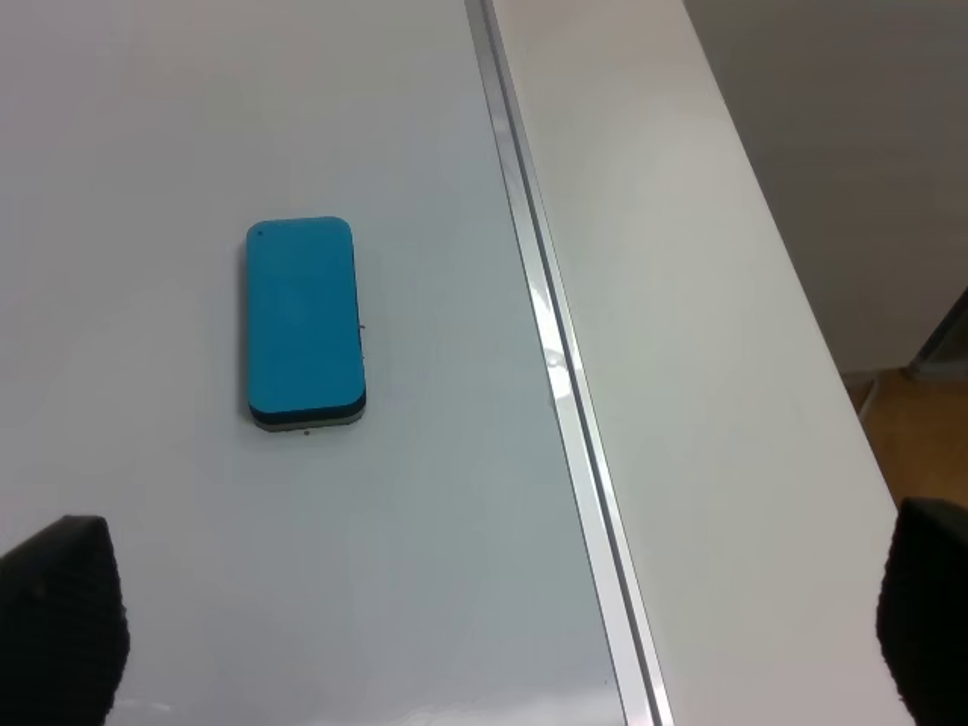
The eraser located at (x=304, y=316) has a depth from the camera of 42.8 cm.
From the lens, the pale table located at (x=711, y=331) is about 46.9 cm away.
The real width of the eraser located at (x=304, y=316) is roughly 5.1 cm.
